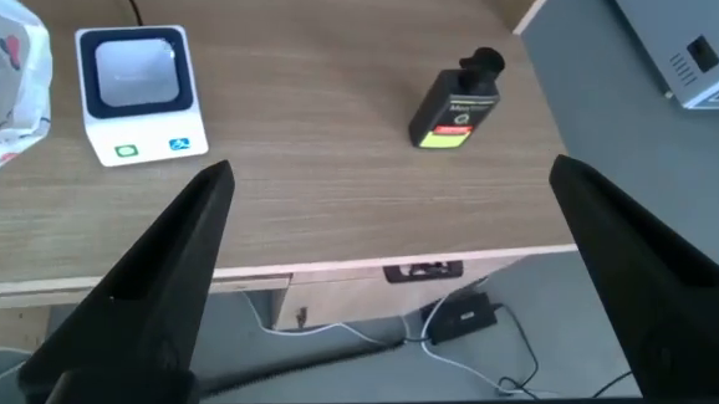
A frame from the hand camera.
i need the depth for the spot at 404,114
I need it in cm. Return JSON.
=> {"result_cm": 49.7}
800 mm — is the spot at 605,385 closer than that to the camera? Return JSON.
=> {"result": false}
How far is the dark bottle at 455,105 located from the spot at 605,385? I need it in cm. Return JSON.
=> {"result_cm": 125.4}
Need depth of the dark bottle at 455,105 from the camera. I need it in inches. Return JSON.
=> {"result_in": 15.6}
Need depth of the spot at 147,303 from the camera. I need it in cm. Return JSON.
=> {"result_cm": 7.2}
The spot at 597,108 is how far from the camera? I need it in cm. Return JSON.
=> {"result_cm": 168.6}
